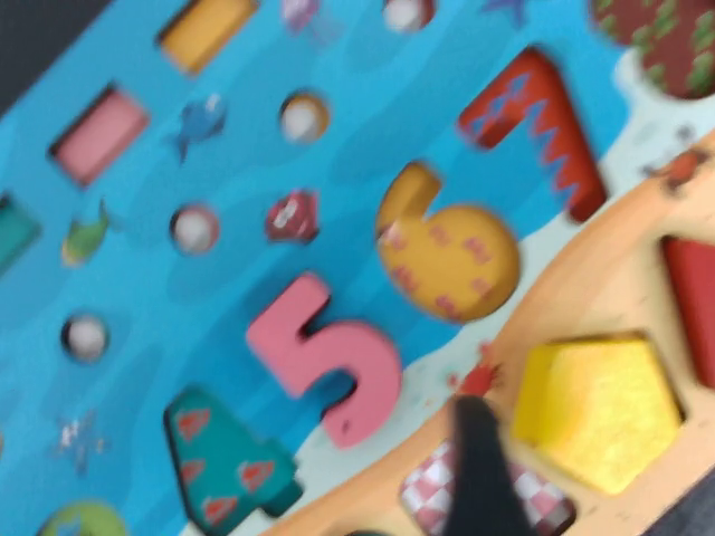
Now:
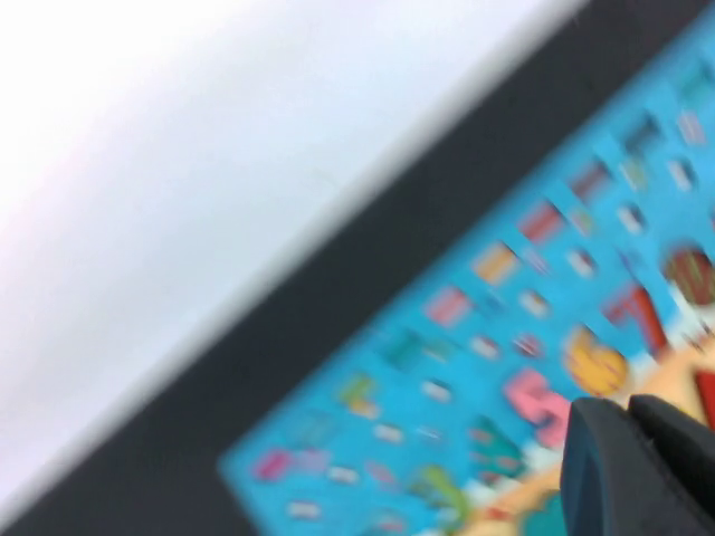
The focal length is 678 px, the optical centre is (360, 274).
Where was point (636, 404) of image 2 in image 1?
on the gripper
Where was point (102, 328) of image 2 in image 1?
out of view
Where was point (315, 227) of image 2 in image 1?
out of view
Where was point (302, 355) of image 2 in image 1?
out of view
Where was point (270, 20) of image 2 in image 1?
out of view
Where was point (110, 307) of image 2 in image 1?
out of view
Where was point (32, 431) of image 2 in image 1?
out of view
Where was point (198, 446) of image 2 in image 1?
out of view
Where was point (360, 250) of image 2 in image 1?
out of view
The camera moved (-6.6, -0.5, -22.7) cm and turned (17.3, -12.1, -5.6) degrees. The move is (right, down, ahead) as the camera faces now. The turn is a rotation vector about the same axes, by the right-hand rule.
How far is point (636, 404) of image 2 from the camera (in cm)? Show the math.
Match in image 1: it moves with the camera, so can't triangulate
Depth by eye ≈ 11.1 cm
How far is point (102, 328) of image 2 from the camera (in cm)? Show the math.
Match in image 1: out of view, so can't triangulate
Depth by eye ≈ 43.8 cm
